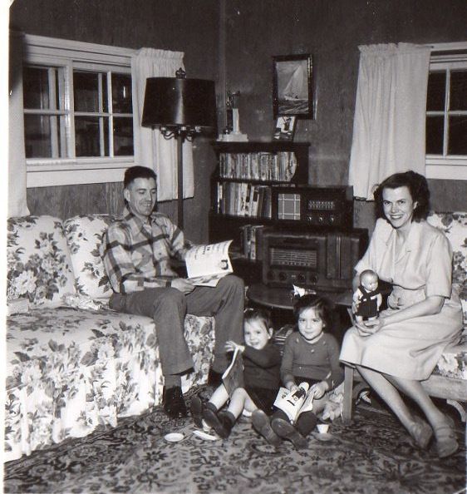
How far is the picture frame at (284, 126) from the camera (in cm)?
471.5
